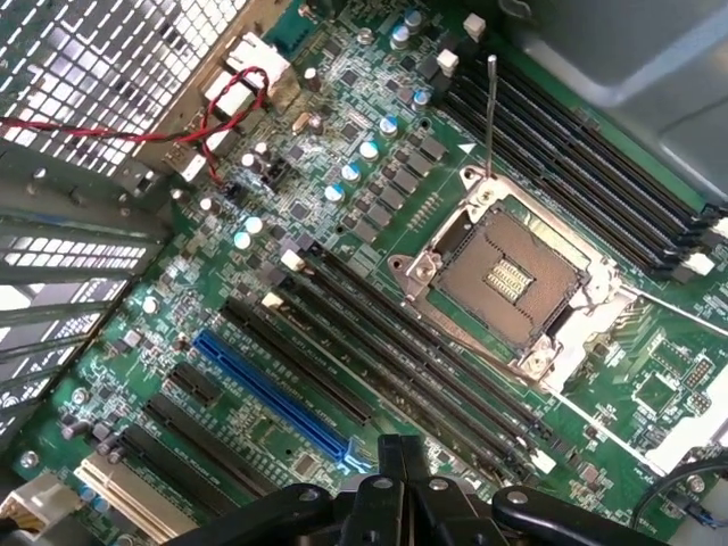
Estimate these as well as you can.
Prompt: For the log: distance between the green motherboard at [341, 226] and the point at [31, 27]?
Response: approximately 13.7 centimetres

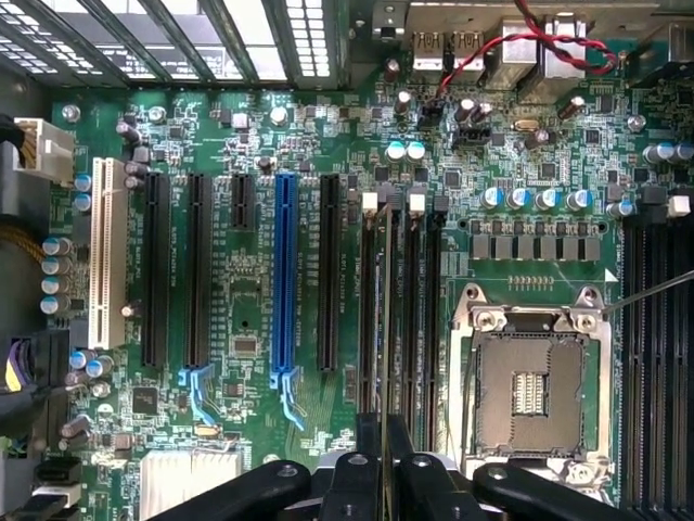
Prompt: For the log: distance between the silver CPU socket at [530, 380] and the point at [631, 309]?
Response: approximately 5.7 centimetres

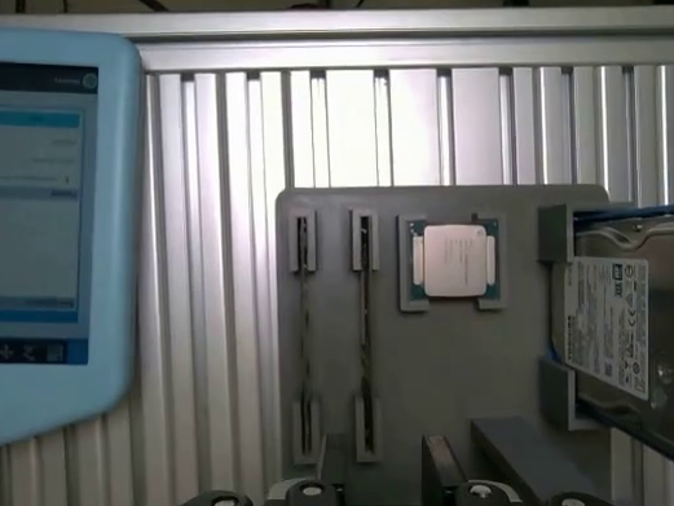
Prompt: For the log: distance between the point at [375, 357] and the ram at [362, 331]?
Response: approximately 1.9 centimetres

